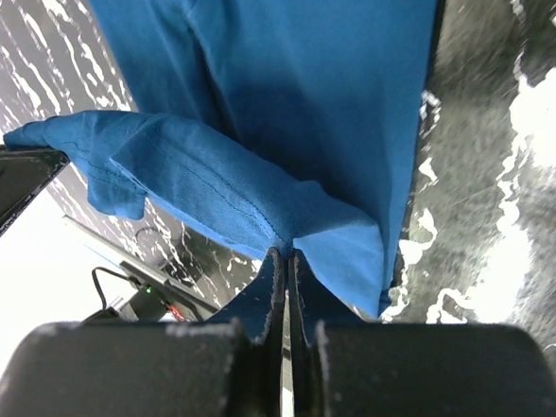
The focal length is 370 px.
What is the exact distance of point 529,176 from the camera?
14.6cm

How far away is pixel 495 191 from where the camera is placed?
0.522 ft

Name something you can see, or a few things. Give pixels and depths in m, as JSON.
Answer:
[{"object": "shirt", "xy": [297, 79], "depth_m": 0.178}]

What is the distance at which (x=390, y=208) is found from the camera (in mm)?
196

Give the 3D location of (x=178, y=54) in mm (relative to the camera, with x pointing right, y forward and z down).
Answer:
(-55, 204, -85)

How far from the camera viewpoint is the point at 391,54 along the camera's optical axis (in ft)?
0.472

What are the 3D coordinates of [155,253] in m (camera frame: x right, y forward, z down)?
(-0.176, 0.539, 0.065)

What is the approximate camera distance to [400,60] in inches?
5.64

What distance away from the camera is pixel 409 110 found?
0.503 ft

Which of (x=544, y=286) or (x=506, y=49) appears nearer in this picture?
(x=506, y=49)

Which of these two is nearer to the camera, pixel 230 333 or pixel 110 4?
pixel 230 333

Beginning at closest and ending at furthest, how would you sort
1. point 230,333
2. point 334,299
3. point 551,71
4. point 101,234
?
point 230,333, point 334,299, point 551,71, point 101,234

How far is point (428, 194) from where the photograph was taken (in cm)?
18.2

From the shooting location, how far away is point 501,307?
0.201m

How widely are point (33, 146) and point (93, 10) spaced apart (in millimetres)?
96

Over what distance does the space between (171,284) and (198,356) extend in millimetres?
597

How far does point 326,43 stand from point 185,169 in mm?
86

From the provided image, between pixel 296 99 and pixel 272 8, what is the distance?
4.4cm
